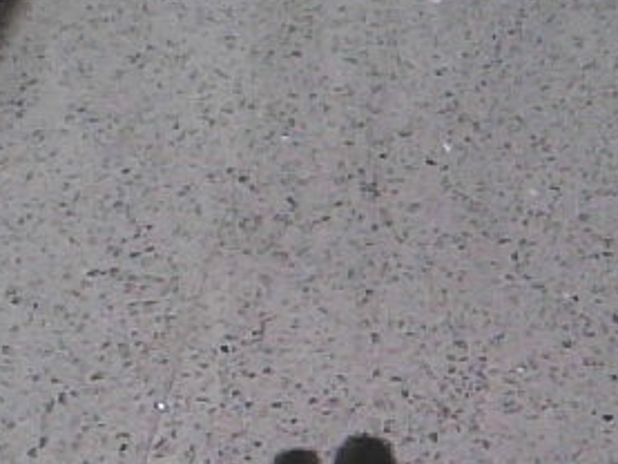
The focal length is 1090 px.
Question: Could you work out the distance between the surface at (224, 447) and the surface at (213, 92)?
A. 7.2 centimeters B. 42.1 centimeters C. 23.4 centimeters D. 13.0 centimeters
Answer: D

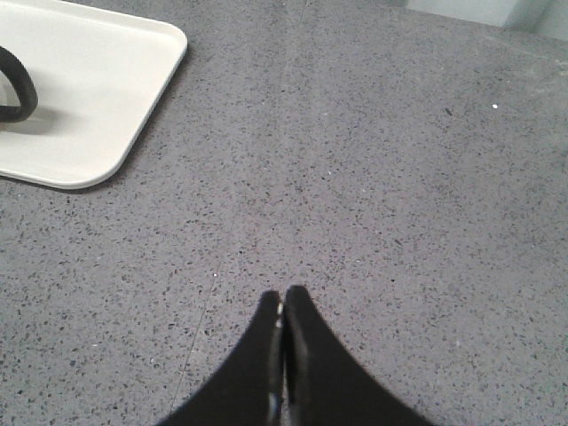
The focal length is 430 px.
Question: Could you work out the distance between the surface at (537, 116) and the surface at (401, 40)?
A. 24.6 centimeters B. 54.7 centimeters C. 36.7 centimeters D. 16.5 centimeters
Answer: D

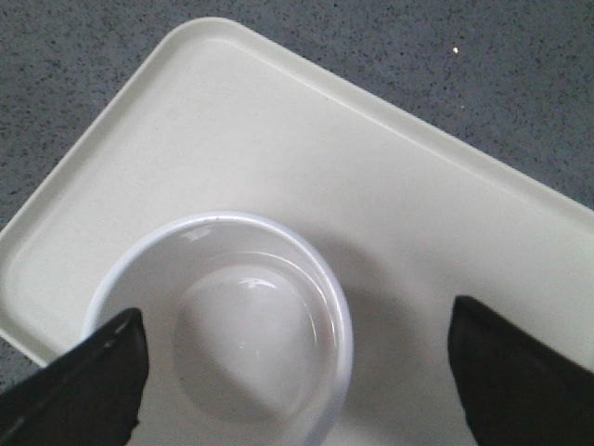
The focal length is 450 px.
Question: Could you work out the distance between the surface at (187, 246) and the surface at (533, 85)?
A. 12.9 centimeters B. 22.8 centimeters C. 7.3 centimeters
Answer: B

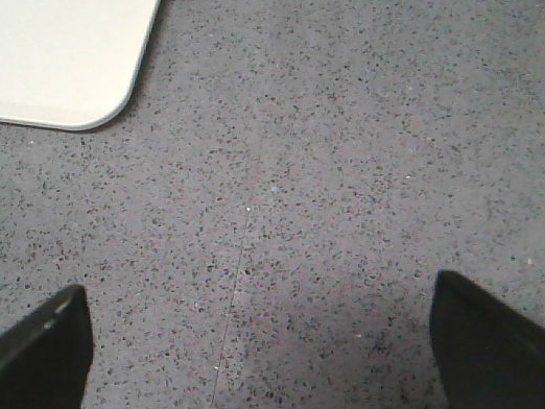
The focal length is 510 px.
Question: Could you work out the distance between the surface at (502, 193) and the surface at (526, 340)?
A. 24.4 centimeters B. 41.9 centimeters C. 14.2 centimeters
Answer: A

